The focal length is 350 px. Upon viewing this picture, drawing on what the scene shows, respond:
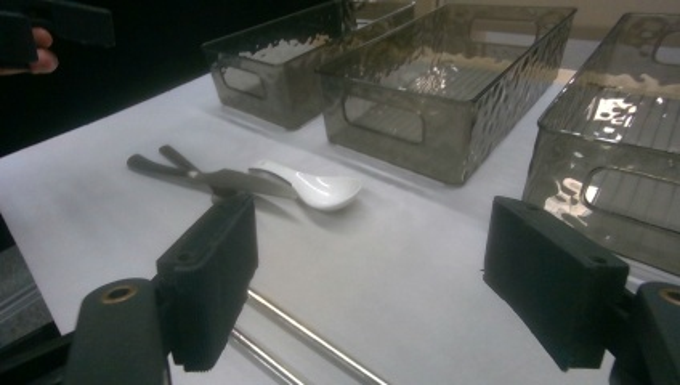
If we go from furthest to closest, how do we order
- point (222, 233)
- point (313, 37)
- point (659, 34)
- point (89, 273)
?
point (313, 37)
point (659, 34)
point (89, 273)
point (222, 233)

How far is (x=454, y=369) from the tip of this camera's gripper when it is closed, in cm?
11.9

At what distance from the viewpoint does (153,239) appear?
0.930ft

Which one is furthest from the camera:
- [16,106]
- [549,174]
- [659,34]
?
[16,106]

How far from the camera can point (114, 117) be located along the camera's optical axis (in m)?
0.478

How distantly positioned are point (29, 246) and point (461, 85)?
0.468m

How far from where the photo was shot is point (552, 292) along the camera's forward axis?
0.239 ft

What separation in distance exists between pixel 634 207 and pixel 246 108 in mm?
384

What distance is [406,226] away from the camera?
0.260 meters

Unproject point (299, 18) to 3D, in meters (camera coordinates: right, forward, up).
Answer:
(-0.061, 0.522, 0.262)

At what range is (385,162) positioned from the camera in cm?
32.5

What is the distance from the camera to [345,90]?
0.303 m

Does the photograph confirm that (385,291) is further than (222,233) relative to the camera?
Yes

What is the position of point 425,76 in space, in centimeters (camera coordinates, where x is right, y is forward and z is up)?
(11.4, 46.1, 15.4)

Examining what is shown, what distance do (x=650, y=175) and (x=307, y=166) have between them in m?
0.249

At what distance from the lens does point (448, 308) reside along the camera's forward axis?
205 mm

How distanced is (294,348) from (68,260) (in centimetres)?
20.9

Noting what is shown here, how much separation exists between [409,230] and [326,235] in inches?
2.45

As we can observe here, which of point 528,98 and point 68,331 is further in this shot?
point 528,98

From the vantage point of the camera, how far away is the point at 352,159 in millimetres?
335

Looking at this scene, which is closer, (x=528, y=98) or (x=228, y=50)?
(x=528, y=98)

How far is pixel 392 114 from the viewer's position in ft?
0.932

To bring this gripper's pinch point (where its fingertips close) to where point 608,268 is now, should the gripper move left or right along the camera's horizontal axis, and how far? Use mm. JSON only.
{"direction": "right", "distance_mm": 40}

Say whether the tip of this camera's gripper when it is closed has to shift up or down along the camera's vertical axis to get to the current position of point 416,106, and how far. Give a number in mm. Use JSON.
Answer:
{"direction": "up", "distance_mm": 71}

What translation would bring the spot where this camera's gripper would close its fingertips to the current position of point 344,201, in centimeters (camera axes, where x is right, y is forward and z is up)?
(-0.5, 15.1, 0.0)

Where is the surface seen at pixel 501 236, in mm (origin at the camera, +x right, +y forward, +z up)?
(42, 91, -12)

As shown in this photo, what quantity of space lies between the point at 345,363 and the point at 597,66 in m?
0.333
